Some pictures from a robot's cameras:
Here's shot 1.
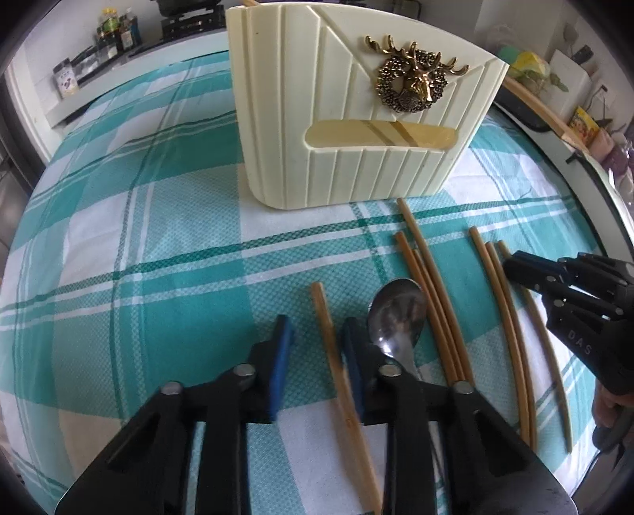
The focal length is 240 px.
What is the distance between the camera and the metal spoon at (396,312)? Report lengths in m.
~0.111 m

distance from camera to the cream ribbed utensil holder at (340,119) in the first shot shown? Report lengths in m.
~0.101 m

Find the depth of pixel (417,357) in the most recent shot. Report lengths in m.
~0.119 m

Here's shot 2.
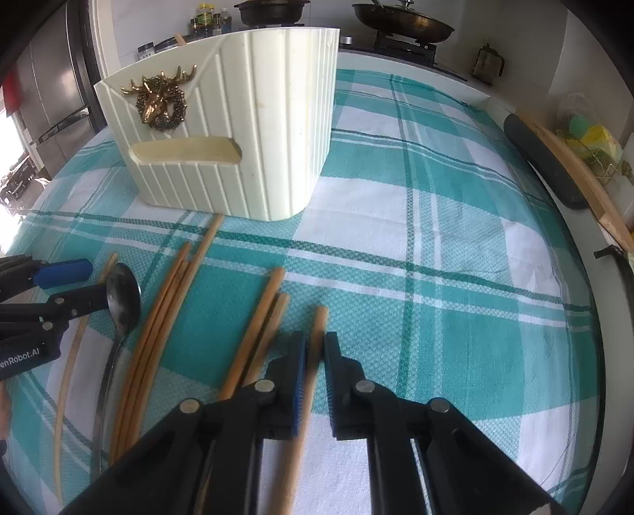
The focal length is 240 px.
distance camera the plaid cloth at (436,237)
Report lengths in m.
~0.162 m

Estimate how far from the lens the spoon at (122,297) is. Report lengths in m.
~0.114 m

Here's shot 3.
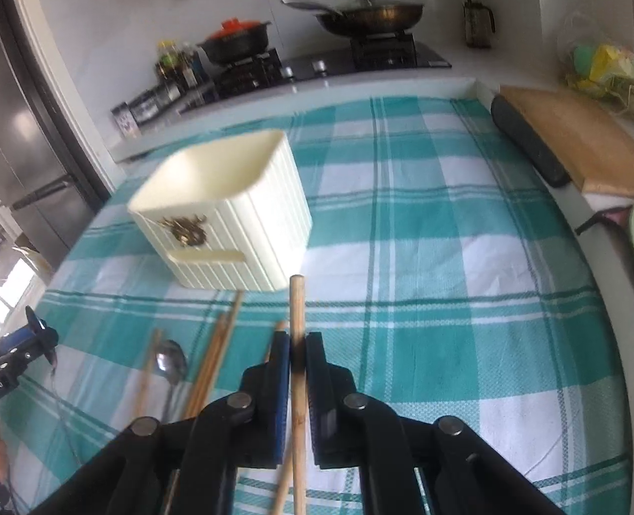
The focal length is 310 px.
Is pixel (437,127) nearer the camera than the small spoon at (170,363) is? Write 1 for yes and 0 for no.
0

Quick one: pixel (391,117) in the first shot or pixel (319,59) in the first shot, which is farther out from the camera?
pixel (391,117) in the first shot

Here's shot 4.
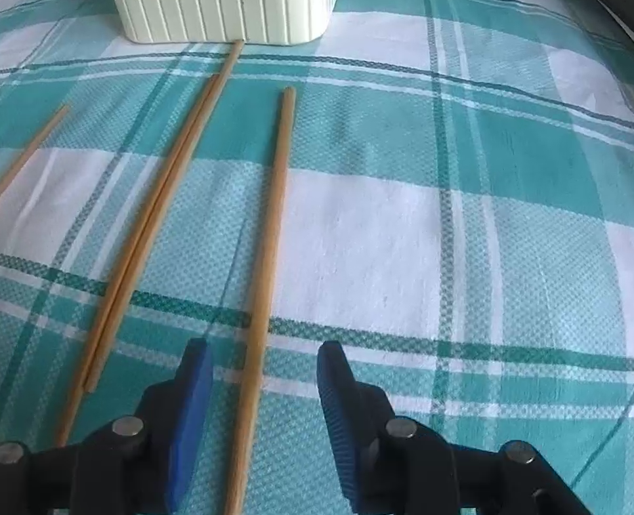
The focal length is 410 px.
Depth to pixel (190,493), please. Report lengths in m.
~0.116 m

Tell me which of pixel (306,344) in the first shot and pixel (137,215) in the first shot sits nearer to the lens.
pixel (306,344) in the first shot

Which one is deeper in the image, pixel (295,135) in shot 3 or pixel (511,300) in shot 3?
pixel (295,135) in shot 3

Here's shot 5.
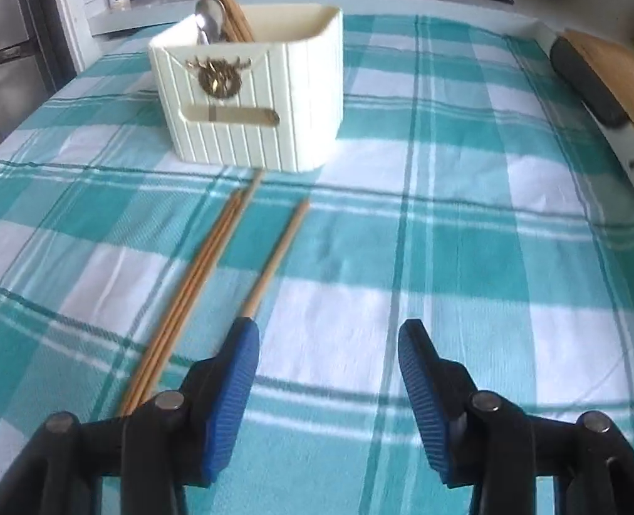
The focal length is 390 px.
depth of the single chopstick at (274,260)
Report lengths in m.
~0.274 m

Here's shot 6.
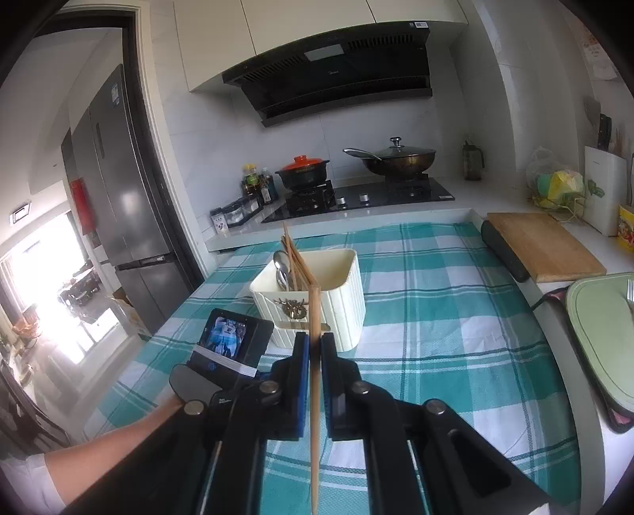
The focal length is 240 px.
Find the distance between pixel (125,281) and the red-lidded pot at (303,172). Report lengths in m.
~1.380 m

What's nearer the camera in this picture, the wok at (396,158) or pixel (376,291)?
pixel (376,291)

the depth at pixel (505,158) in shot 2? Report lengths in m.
~0.258 m

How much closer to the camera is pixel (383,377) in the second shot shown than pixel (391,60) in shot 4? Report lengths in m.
0.122 m

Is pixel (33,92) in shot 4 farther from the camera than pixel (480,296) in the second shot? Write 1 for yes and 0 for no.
1

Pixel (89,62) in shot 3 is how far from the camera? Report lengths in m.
~0.609 m

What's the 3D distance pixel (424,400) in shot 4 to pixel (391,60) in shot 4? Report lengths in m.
~0.204 m

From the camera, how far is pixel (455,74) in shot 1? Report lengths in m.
~0.078 m

